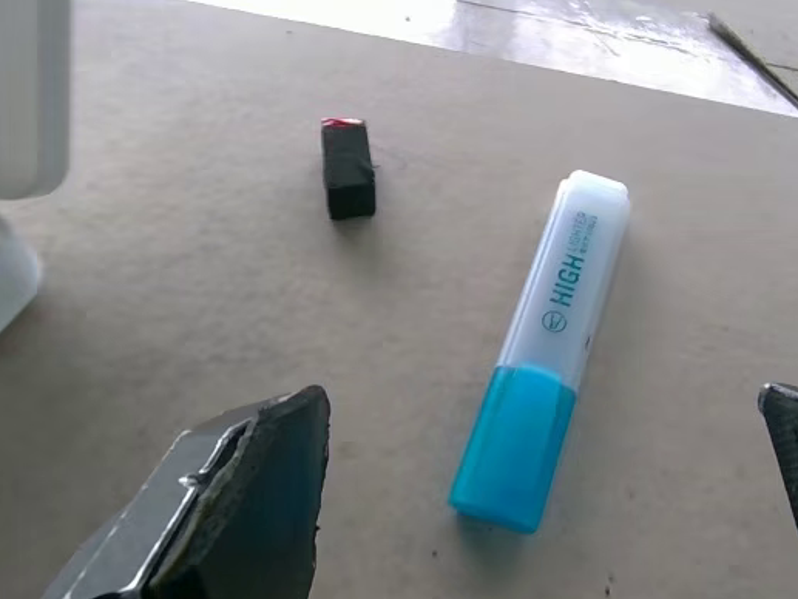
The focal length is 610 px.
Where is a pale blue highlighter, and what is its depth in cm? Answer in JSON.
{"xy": [507, 470], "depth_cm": 14.2}
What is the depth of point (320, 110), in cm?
21.6
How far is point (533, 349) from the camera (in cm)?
16.1
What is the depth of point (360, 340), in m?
0.170
